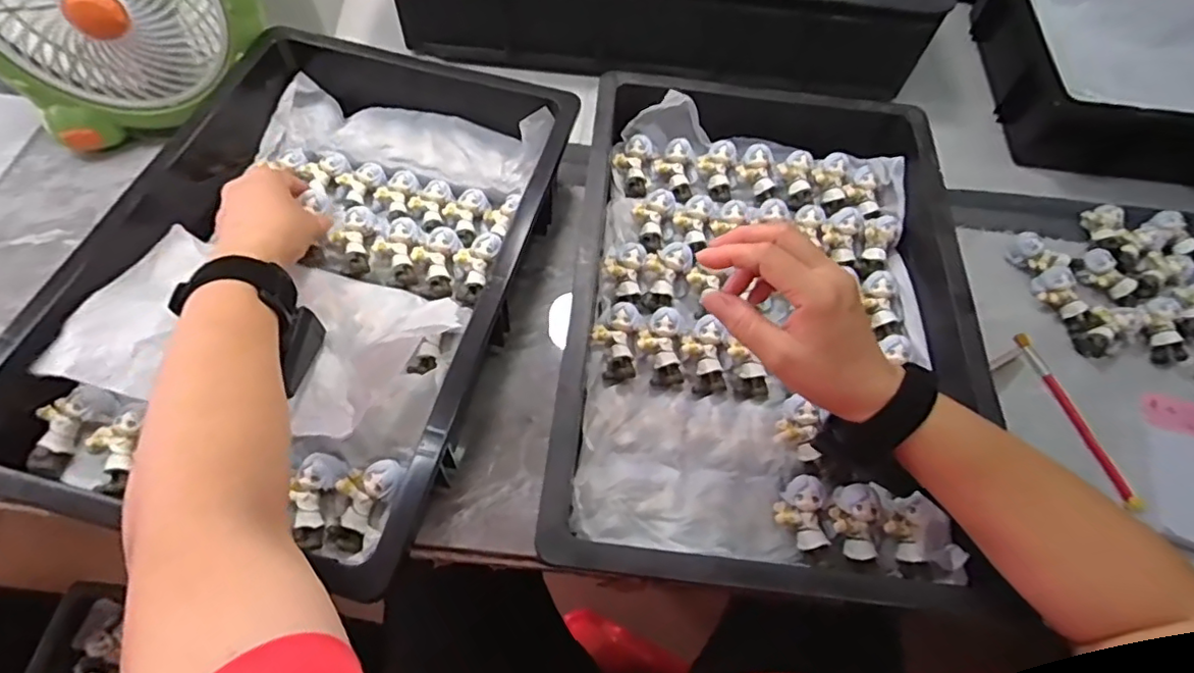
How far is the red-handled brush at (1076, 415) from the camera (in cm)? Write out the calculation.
Edge pixels: (1016, 334), (1140, 513)
True size across the view ≈ 18.3 cm
Size in the image = √((1140 − 1016)² + (513 − 334)²) = 218 px
Focal length ≈ 590 px
Distance = focal length × true size / size in the image = 590 × 18.3 / 218 = 49.5 cm
